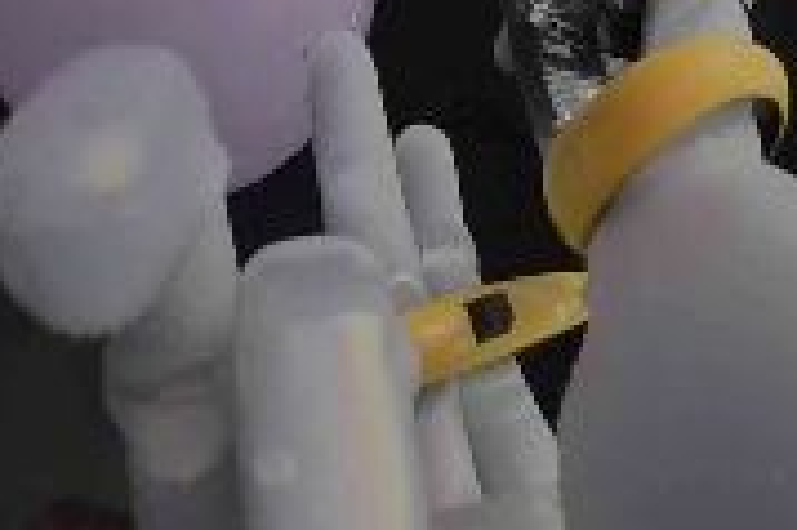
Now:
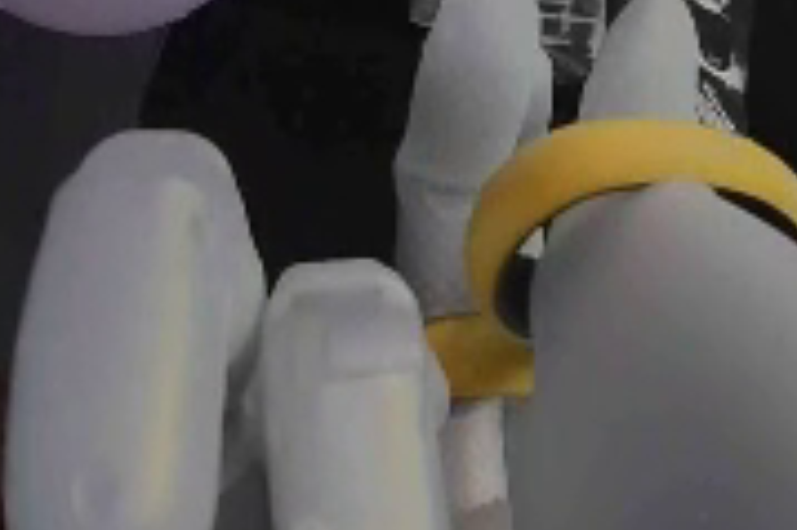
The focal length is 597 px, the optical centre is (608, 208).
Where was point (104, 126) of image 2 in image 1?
hidden
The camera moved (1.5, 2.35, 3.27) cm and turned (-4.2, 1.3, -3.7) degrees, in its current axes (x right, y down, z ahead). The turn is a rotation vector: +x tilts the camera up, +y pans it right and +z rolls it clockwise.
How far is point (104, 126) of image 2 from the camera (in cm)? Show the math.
In image 1: hidden, so can't triangulate
Depth ≈ 27.9 cm
